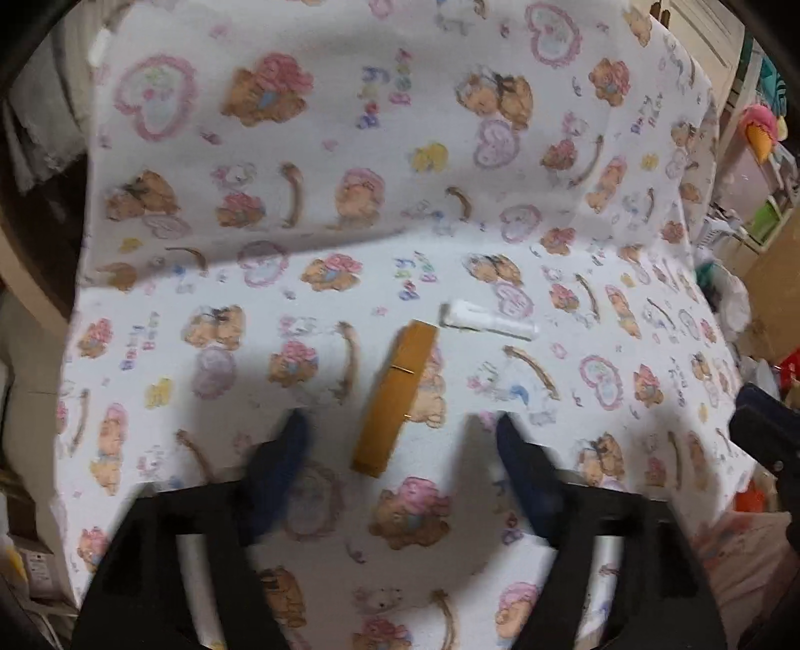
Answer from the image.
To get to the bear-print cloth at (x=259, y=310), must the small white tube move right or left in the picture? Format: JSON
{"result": "left"}
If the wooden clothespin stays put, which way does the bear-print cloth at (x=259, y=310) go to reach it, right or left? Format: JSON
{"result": "right"}
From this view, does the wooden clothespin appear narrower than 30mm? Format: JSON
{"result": true}
